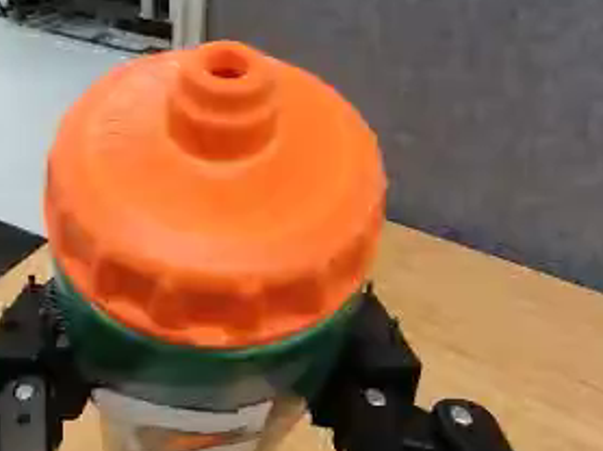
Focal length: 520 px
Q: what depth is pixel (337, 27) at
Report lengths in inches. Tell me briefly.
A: Pixel (337, 27) sits 24.7 inches from the camera.
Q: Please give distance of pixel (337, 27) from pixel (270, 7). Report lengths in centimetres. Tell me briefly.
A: The real-world distance between pixel (337, 27) and pixel (270, 7) is approximately 9.0 centimetres.
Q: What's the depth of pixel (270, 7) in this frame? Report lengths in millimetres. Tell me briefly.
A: Relative to the camera, pixel (270, 7) sits at a depth of 640 millimetres.
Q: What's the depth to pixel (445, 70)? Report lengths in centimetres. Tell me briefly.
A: The z-distance from the camera to pixel (445, 70) is 61.6 centimetres.
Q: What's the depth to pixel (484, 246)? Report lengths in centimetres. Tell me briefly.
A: Pixel (484, 246) lies at roughly 72.0 centimetres from the camera.
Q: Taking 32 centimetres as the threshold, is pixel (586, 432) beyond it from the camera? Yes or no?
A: Yes.
